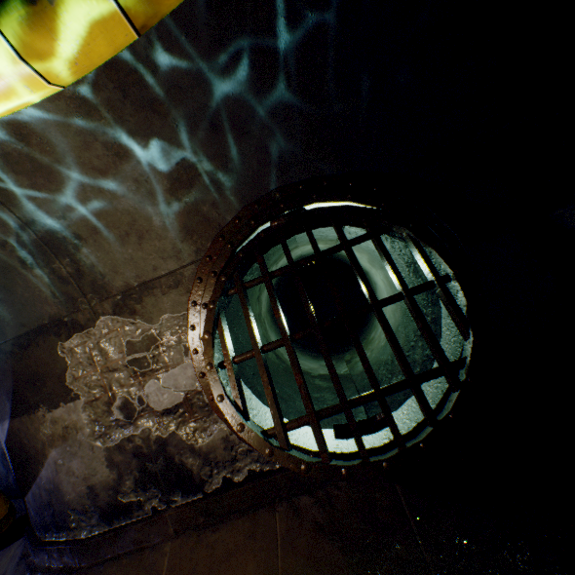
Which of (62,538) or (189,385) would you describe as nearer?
(189,385)

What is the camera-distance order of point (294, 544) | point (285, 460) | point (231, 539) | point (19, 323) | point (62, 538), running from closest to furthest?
point (285, 460), point (294, 544), point (231, 539), point (19, 323), point (62, 538)

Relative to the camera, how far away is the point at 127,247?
3421mm

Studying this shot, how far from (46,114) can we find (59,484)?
161 inches

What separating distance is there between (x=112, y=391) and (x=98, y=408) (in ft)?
0.90

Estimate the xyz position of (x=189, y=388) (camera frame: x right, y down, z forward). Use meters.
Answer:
(-1.13, 1.17, 3.62)

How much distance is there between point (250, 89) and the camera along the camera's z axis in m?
2.78

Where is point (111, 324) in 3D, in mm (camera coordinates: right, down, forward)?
(-2053, 424, 3644)

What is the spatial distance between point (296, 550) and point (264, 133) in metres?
3.96

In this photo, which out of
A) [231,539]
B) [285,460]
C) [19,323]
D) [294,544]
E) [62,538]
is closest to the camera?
[285,460]

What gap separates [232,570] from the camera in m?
2.97

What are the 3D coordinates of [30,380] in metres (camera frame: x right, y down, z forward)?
(-3.09, 1.12, 3.76)

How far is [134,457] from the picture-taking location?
368cm

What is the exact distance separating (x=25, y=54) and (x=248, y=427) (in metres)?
2.73

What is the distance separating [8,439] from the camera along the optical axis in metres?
4.12

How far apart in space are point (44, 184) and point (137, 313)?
5.09ft

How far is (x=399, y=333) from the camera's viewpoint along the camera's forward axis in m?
5.27

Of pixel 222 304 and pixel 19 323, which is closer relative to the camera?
pixel 222 304

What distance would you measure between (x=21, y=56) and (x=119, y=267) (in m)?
2.35

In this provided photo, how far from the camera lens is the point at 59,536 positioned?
12.9 ft

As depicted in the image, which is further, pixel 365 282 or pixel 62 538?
pixel 62 538

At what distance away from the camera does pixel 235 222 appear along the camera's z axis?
3334mm

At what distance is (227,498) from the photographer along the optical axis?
348 centimetres
